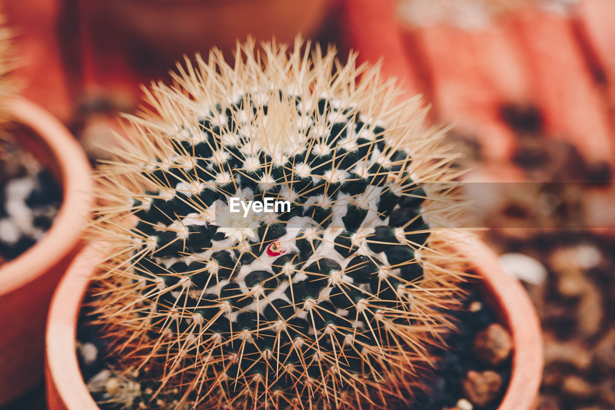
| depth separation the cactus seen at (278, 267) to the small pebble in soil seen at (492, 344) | 3 centimetres. |
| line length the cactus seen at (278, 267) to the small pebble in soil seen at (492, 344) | 6 centimetres. |
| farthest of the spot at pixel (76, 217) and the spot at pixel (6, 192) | The spot at pixel (6, 192). |
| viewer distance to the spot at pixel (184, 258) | 13 centimetres. |
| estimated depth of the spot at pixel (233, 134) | 14 centimetres. |
